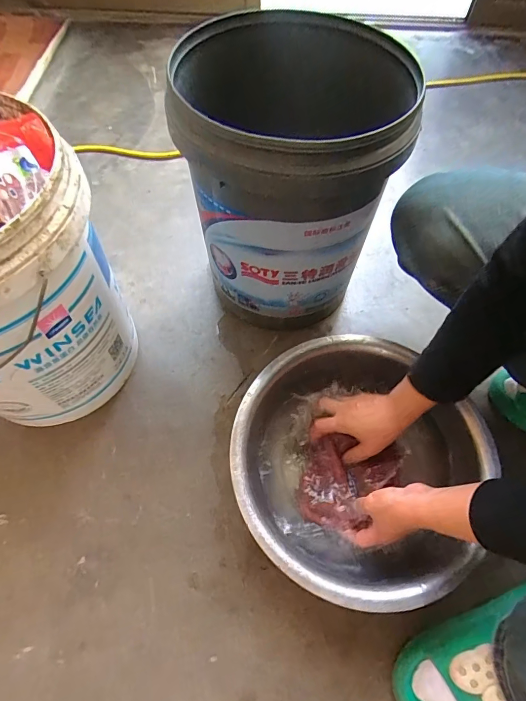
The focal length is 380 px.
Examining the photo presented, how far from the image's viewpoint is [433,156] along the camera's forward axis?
1.001 meters

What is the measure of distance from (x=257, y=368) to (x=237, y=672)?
1.384ft

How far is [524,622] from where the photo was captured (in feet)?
1.247

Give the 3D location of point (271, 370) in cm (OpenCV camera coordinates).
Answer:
(1.2, 2.9, 55.3)

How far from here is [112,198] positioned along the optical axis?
885mm

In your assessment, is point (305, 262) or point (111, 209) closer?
point (305, 262)

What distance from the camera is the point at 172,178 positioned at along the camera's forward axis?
3.084 feet

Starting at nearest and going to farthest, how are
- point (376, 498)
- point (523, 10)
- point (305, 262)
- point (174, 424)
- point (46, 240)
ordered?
point (46, 240) < point (376, 498) < point (305, 262) < point (174, 424) < point (523, 10)

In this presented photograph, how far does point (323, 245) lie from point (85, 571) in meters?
0.546

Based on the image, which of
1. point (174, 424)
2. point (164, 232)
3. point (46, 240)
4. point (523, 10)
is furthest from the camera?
point (523, 10)

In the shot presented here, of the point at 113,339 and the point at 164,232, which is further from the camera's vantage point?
the point at 164,232

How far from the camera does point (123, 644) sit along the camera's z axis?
1.578 feet

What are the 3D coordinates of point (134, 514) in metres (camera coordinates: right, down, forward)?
(-0.183, 0.235, 0.554)

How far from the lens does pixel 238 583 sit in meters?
0.517

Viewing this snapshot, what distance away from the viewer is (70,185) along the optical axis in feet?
1.310

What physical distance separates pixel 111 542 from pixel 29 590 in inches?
4.32

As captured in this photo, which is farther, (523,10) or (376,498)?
(523,10)

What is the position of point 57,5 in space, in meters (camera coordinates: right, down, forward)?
(-0.673, -1.134, 1.262)

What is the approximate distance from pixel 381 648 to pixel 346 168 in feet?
1.894

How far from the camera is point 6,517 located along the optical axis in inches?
21.65

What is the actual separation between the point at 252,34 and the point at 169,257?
423 millimetres

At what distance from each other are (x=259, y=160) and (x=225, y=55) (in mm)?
247

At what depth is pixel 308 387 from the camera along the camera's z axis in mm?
608
